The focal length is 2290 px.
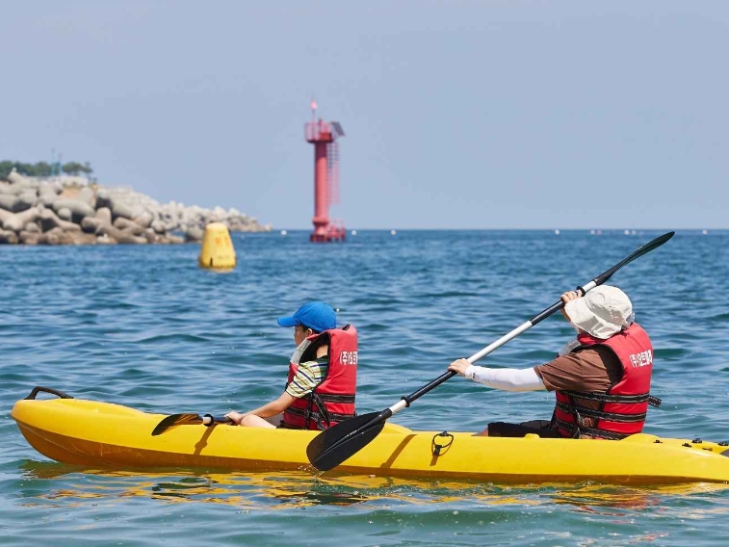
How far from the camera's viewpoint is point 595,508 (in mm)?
13625

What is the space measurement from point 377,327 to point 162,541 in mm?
23748

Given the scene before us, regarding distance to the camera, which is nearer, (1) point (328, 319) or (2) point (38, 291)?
(1) point (328, 319)

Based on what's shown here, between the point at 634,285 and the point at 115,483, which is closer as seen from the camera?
the point at 115,483

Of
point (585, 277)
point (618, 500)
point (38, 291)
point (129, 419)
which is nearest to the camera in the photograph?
point (618, 500)

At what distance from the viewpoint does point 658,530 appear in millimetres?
12811

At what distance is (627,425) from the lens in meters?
14.8

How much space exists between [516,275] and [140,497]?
56.4 m

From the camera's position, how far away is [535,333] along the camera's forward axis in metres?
36.1

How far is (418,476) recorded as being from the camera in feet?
50.2

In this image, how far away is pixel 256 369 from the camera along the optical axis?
27.2 m

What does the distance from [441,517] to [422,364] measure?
47.4ft

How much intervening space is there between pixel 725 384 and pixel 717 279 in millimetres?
41500

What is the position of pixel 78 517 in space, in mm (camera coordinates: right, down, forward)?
(-1714, 1463, 13713)

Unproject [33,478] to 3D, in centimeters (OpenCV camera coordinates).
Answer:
(-234, 144, 1614)

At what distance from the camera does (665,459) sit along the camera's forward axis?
573 inches

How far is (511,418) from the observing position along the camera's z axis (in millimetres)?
21149

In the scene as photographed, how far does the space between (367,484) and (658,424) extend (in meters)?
5.82

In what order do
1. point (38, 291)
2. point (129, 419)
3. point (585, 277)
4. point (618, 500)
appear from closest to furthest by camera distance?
1. point (618, 500)
2. point (129, 419)
3. point (38, 291)
4. point (585, 277)

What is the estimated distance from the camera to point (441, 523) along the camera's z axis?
522 inches

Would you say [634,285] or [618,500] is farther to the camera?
[634,285]

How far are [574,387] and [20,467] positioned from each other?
4719 millimetres

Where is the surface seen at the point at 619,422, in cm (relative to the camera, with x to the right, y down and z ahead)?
(165, 96, 1475)
